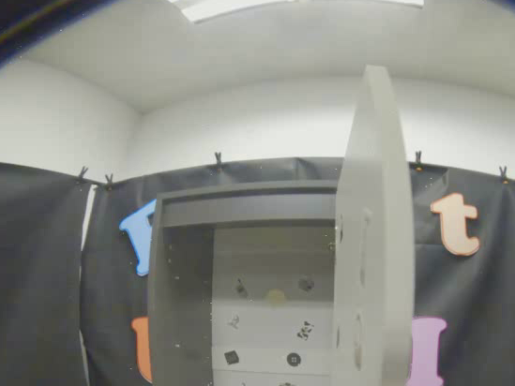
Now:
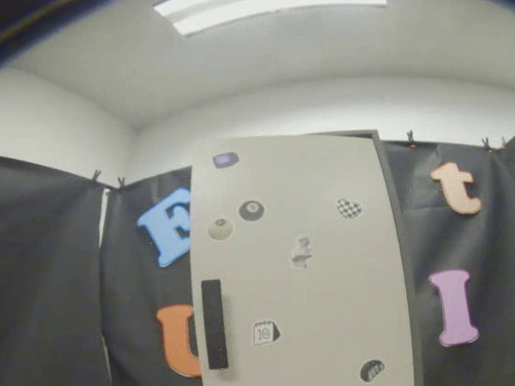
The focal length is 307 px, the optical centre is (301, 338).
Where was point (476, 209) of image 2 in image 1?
[472, 250]
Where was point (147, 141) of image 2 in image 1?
[149, 128]
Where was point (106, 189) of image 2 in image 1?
[93, 185]
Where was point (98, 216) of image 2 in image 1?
[83, 216]
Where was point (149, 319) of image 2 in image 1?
[125, 326]
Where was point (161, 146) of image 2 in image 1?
[162, 136]
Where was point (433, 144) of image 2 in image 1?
[443, 168]
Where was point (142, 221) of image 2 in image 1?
[124, 225]
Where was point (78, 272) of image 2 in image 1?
[58, 275]
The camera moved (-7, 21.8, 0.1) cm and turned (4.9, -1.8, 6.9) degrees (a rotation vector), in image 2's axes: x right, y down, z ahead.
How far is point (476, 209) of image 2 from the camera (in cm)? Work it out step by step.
Match in image 1: (472, 250)
Lens distortion: too large to triangulate
Depth ≈ 95.7 cm
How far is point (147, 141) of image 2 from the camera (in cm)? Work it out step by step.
Match in image 1: (149, 128)
Lens distortion: too large to triangulate
Depth ≈ 128.9 cm
